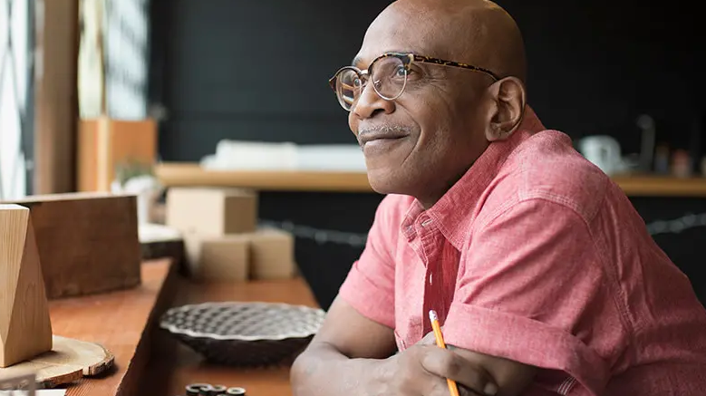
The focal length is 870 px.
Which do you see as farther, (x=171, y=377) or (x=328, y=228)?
(x=328, y=228)

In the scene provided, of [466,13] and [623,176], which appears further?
[623,176]

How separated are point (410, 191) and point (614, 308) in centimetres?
35

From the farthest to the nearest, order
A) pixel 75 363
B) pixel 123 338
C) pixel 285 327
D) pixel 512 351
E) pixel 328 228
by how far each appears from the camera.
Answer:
pixel 328 228, pixel 285 327, pixel 123 338, pixel 75 363, pixel 512 351

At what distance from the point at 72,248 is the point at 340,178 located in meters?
2.91

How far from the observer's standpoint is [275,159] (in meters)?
4.95

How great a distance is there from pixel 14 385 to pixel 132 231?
1232 millimetres

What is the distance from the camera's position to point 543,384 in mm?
1193

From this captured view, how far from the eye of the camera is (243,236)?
9.89 feet

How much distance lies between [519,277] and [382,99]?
1.22ft

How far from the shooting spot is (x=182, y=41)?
23.2ft

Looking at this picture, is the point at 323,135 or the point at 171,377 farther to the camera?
the point at 323,135

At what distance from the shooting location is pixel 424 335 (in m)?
1.36

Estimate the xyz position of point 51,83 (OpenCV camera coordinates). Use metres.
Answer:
(-0.90, -0.34, 2.56)

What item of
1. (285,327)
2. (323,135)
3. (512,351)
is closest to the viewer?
(512,351)

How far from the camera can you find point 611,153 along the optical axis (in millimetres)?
6041

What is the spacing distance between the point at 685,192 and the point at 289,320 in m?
3.85

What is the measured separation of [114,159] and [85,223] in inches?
53.4

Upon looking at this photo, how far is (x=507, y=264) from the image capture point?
3.57 feet

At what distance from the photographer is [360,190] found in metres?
4.84

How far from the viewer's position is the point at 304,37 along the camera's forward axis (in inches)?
285

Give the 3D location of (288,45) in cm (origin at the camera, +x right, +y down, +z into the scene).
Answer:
(-54, -127, 723)

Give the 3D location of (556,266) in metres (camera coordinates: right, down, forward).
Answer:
(0.25, 0.09, 1.08)
